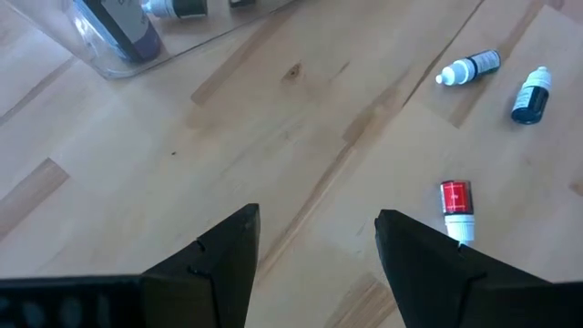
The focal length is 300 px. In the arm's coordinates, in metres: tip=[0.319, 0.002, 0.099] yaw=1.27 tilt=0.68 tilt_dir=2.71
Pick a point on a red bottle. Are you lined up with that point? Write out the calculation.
Red bottle: at (455, 209)
Going straight down, the gripper lands at: (292, 242)
Gap right in the picture: about 0.113 m
Gap up in the picture: about 0.021 m
Picture right, in the arm's axes = (cos(yaw), sin(yaw)) = (cos(1.27), sin(1.27)) = (0.296, 0.955)
Picture up, in the arm's axes = (-sin(yaw), cos(yaw)) = (-0.955, 0.296)
Move = gap right * picture right + gap up * picture up = 0.113 * (0.296, 0.955) + 0.021 * (-0.955, 0.296) = (0.013, 0.114) m
Target = tip + move = (0.319, 0.002) + (0.013, 0.114) = (0.332, 0.116) m
Length of the move = sqrt(0.013^2 + 0.114^2) = 0.115 m
Lined up (within 0.02 m)? 0.115 >= 0.02, so no
